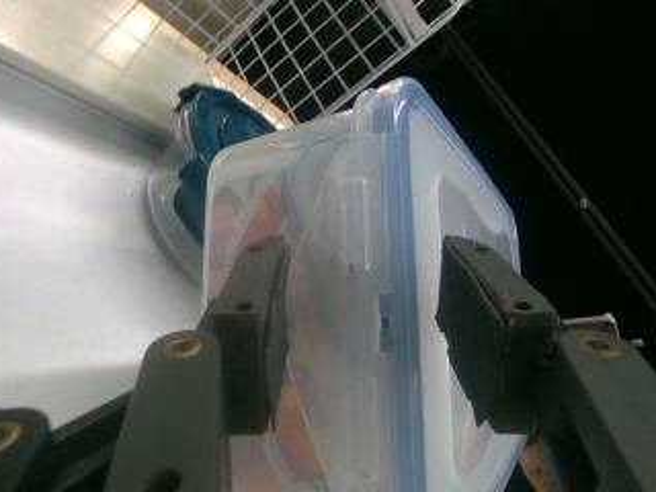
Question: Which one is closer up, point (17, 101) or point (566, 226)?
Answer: point (17, 101)

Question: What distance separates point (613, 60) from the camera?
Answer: 115.3 centimeters

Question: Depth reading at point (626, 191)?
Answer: 110.1 centimeters

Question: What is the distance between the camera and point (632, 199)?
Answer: 109.3 centimeters

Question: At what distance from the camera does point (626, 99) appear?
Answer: 112.9 centimeters

